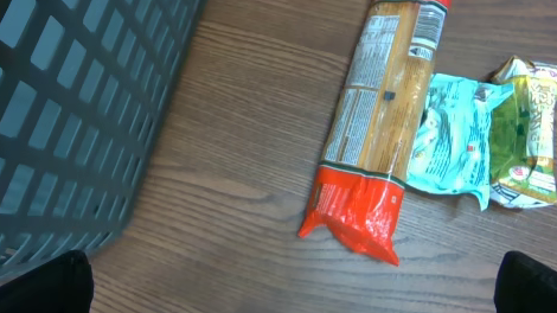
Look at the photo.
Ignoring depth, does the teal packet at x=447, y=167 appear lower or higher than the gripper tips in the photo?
In the photo, the teal packet at x=447, y=167 appears higher than the gripper tips.

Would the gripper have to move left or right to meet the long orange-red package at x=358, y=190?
From the hand's current position, the long orange-red package at x=358, y=190 is to the right.

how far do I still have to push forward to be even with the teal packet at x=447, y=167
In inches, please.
Only counting the approach direction, the teal packet at x=447, y=167 is forward of the fingertip plane by 8.7 in.

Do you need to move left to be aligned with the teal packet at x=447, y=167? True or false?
false

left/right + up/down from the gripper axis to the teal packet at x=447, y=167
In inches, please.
To center the teal packet at x=447, y=167 on the tool axis, the gripper moves 5.6 in to the right and 4.0 in down.

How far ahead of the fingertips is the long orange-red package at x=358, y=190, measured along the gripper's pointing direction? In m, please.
The forward offset of the long orange-red package at x=358, y=190 from the gripper's fingertips along the gripper's axis is 0.206 m.

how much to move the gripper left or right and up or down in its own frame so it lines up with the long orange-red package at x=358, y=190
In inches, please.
The alignment correction needed for the long orange-red package at x=358, y=190 in the gripper's own frame is 2.4 in to the right and 4.5 in down.

